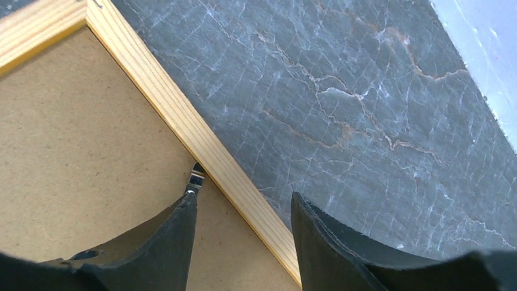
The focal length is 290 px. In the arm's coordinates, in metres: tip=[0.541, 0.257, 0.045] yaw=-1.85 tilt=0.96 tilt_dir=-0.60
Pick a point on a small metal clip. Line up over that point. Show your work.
Small metal clip: pixel (197, 172)
Spot straight below the gripper: (232, 195)
Offset right in the image ≈ -0.018 m
Offset up in the image ≈ 0.013 m
Image right, in the arm's axes = (cos(yaw), sin(yaw)) = (cos(-1.85), sin(-1.85)) = (-0.276, -0.961)
Image up, in the arm's axes = (-sin(yaw), cos(yaw)) = (0.961, -0.276)
Move = offset right × image right + offset up × image up = -0.018 × (-0.276, -0.961) + 0.013 × (0.961, -0.276) = (0.017, 0.014) m
Target = tip + move = (0.541, 0.257) + (0.017, 0.014) = (0.558, 0.271) m
Distance to move = √(0.017² + 0.014²) = 0.022 m
Already lined up (within 0.02 m)? 0.022 ≥ 0.02, so no
